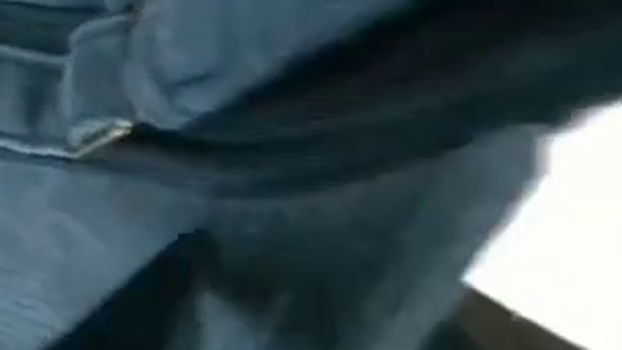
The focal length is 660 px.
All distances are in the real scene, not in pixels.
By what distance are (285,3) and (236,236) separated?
35 millimetres

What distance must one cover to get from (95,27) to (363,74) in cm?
4.5

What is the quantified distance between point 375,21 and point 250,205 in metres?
0.032

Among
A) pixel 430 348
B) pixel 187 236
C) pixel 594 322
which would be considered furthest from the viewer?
pixel 594 322

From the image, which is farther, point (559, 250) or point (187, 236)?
point (559, 250)

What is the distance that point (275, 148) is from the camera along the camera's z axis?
3.78 inches

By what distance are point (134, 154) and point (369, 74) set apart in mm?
42

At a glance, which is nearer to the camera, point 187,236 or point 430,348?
point 430,348

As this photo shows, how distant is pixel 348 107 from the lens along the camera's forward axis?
0.091 meters

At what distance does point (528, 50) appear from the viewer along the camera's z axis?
8.2 centimetres

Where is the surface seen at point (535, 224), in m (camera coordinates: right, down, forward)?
(0.044, 0.010, 0.140)

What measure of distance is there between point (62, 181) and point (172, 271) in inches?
1.57

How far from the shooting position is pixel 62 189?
11.6 centimetres

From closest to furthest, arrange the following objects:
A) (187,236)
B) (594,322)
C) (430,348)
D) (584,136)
1. (430,348)
2. (187,236)
3. (584,136)
4. (594,322)

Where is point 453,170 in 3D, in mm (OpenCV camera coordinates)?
(17, -1, 84)

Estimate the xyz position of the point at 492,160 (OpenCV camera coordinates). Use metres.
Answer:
(0.021, -0.002, 0.081)

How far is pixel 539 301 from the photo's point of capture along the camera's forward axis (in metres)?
0.155

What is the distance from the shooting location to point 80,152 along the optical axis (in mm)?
109

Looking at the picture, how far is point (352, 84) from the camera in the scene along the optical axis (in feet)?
0.298

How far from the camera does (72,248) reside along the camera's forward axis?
12.2cm

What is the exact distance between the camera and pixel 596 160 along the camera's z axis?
0.129m

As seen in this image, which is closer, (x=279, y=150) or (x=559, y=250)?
(x=279, y=150)

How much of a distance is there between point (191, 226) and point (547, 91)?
56 mm
